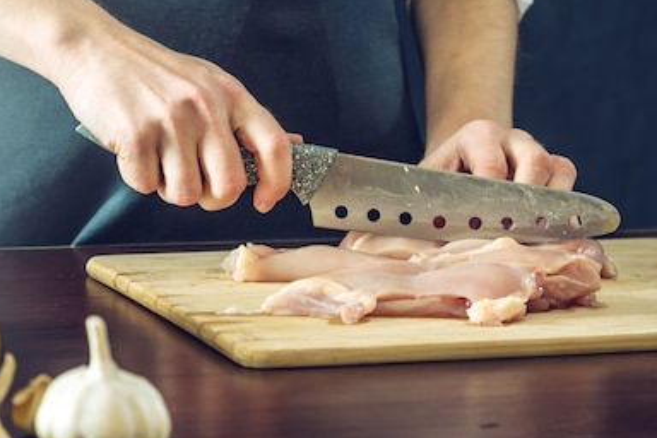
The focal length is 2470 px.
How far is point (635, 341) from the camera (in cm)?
127.6
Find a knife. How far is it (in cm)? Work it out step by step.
Pixel: (426, 197)
Endpoints: (77, 130), (616, 223)
Apparent size = sqrt((616 - 77)^2 + (223 - 130)^2) = 547 px
True size ≈ 32.5 cm
Distance = focal length * true size / apparent size = 2470 * 32.5 / 547 = 146.8 cm
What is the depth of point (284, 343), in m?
1.238
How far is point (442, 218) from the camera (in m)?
1.475
